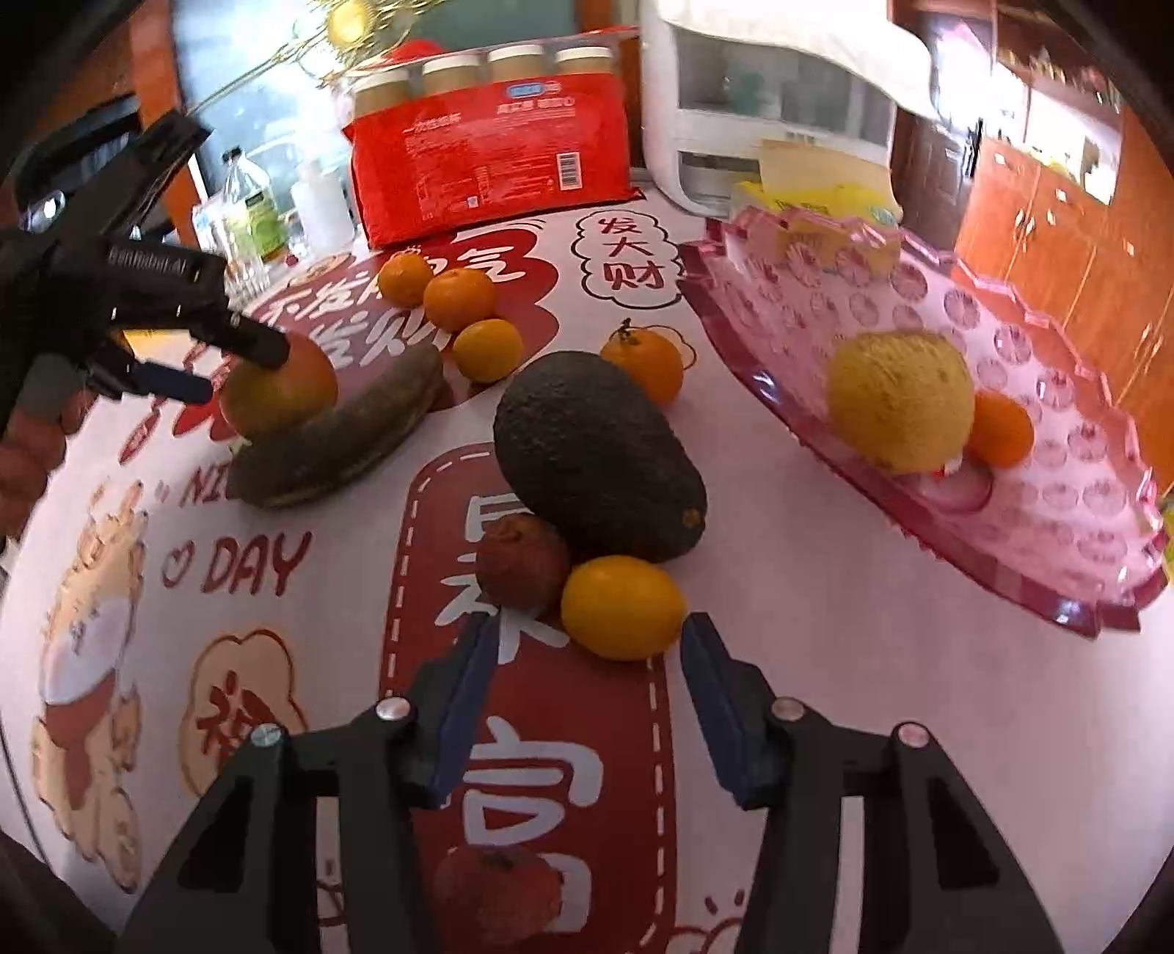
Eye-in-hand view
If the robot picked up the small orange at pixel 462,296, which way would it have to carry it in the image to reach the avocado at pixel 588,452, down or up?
down
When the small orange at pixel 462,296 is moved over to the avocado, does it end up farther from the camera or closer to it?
closer
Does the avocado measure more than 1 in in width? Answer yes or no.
Yes
